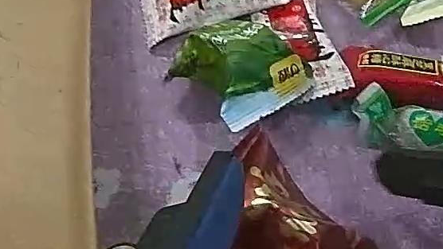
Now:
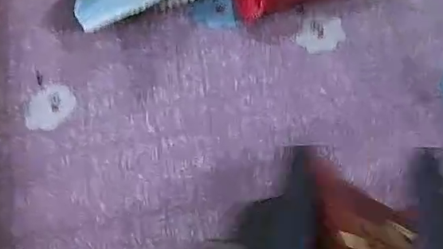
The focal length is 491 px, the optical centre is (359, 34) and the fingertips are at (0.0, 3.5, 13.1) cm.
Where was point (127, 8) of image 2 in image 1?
[265, 111]
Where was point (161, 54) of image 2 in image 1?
[288, 147]
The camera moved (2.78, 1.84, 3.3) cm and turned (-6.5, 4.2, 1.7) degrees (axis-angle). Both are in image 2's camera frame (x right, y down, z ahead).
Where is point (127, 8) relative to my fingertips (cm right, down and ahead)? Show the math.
In image 1: (265, 111)
Lens distortion: too large to triangulate
Depth by eye ≈ 14.6 cm
Right of the camera ≈ -7.5 cm
Down from the camera ≈ -0.8 cm
Offset = (right, down, depth) - fingertips = (-7.5, -0.8, 14.6) - (0.0, 3.5, 13.1) = (-7.5, -4.3, 1.5) cm
Between the fingers? no
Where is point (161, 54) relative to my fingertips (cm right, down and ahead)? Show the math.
In image 1: (288, 147)
Lens distortion: too large to triangulate
Depth by eye ≈ 16.2 cm
Right of the camera ≈ -6.9 cm
Down from the camera ≈ 0.7 cm
Offset = (right, down, depth) - fingertips = (-6.9, 0.7, 16.2) - (0.0, 3.5, 13.1) = (-6.9, -2.8, 3.1) cm
Between the fingers? no
